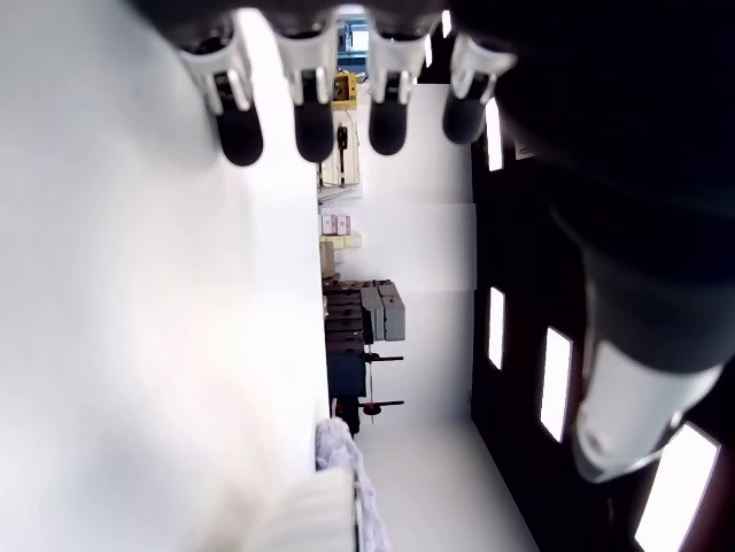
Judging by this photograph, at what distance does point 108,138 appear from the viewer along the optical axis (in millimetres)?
60

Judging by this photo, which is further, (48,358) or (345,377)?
(345,377)

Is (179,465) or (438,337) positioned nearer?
(179,465)

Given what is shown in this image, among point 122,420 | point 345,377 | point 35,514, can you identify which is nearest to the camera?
point 35,514

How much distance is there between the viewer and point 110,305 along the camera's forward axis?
6.3cm

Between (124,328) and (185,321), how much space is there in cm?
2.8

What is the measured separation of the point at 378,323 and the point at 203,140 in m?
3.120

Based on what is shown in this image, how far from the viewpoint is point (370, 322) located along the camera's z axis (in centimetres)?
323.7

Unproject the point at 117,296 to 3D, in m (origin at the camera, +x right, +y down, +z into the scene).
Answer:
(-0.038, 0.002, 0.065)

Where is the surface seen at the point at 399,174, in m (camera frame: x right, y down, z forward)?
(0.268, -0.897, 3.824)

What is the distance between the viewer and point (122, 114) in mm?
64

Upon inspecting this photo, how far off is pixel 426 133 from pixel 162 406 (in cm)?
390.8

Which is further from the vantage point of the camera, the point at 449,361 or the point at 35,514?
the point at 449,361

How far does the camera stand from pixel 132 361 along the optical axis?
0.069 metres

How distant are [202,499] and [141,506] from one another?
0.032m

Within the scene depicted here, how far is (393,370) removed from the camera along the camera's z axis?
12.930 ft

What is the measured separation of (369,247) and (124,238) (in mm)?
3843

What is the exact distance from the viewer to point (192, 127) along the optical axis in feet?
0.323

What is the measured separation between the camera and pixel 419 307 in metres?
3.876

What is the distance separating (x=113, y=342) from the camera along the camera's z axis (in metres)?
0.063

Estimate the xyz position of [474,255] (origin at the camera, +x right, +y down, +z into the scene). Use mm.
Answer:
(888, -238, 3853)

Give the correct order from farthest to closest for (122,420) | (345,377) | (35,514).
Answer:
(345,377)
(122,420)
(35,514)

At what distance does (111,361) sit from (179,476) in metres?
0.033
